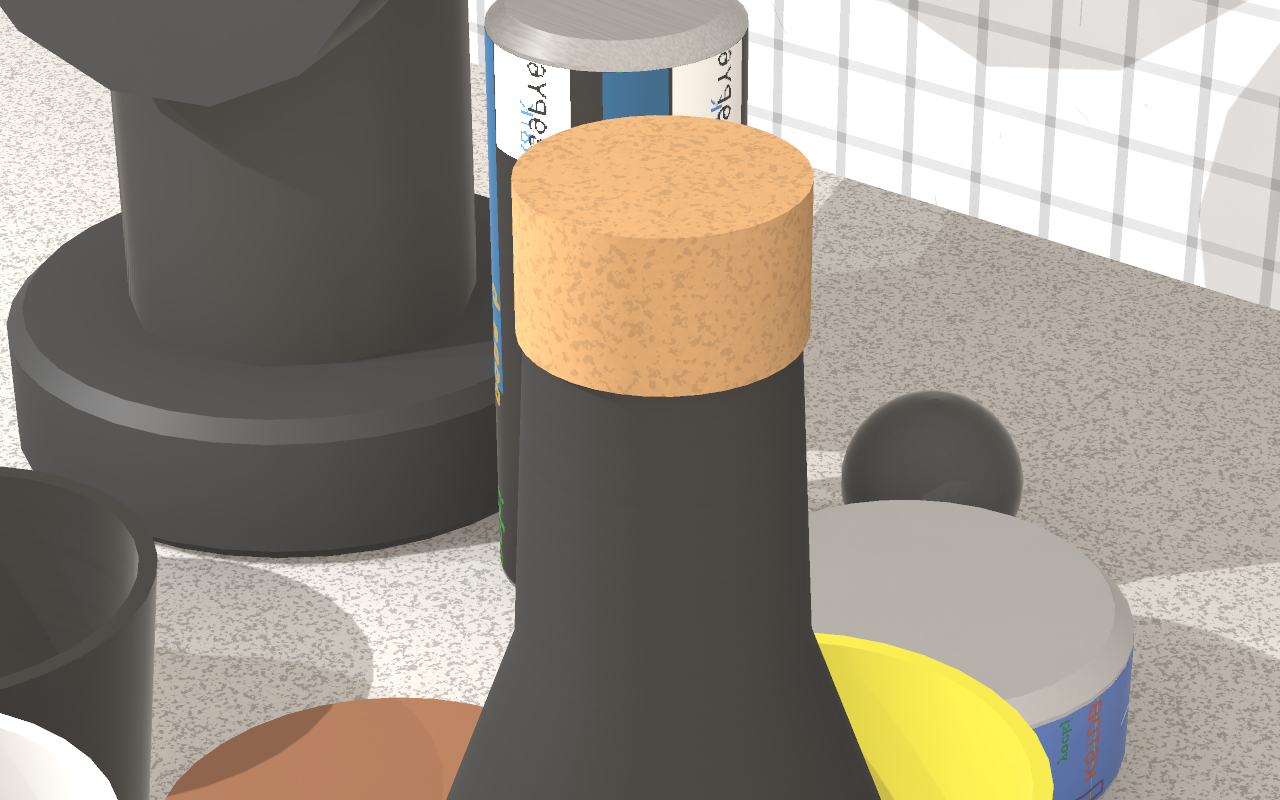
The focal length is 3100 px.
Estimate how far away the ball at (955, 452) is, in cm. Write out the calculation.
Real size ≈ 3.7 cm
Edge pixels: (849, 444), (1019, 457)
Size in pixels = √((1019 − 849)² + (457 − 444)²) = 170 px
Distance from the camera = focal length × real size ÷ size in pixels = 3100 × 3.7 ÷ 170 = 67.5 cm
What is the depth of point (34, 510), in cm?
51.7
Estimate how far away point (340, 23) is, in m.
0.627
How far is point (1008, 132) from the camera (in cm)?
100.5
